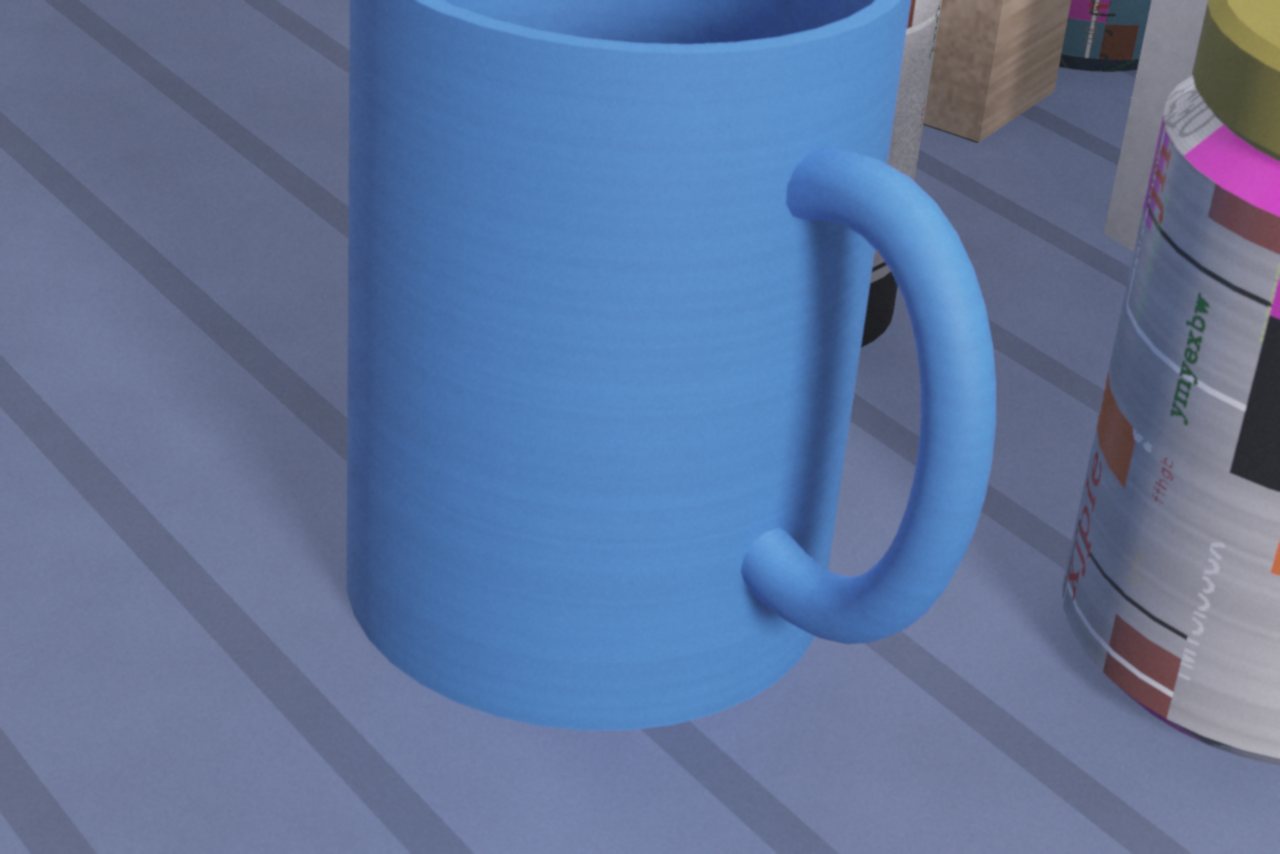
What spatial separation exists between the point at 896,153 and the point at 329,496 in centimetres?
12.8

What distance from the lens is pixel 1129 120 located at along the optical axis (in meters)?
0.494

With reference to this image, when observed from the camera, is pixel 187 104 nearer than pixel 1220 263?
No

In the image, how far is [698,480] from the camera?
328mm

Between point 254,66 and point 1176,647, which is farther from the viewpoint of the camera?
point 254,66

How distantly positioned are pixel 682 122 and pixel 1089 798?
125mm

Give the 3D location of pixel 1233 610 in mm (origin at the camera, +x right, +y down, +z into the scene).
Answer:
(89, 27, 337)

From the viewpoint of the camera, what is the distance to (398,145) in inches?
12.30

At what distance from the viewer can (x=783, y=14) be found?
35.9 cm

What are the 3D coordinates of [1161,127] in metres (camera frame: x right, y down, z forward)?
(0.077, -0.044, 0.335)

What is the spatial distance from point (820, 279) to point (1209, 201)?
56mm

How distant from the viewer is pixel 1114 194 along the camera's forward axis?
503mm

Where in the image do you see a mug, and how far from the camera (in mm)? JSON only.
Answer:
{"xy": [636, 347], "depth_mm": 313}

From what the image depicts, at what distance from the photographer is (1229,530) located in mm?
332

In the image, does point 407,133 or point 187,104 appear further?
point 187,104

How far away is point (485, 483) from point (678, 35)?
0.088m

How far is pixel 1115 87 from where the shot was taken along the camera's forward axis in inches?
22.89

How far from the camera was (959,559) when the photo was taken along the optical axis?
31.2 cm
